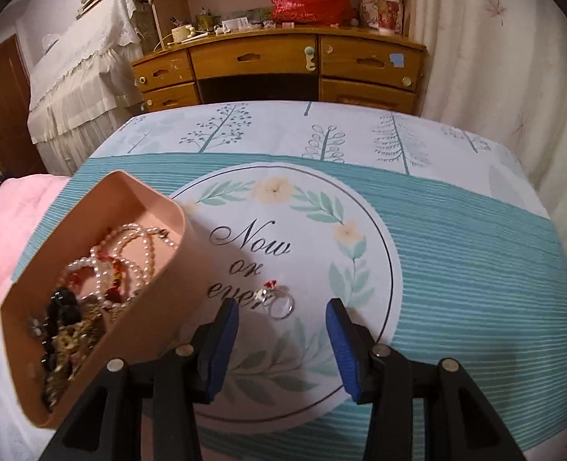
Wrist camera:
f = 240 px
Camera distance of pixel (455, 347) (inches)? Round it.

Approximately 4 inches

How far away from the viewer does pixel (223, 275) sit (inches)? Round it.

Approximately 6 inches

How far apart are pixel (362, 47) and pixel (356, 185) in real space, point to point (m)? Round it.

Approximately 0.69 metres

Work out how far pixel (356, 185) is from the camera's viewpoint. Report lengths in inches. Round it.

Approximately 7 inches

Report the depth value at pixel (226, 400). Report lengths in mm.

Approximately 101 millimetres

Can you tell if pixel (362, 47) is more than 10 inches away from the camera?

Yes

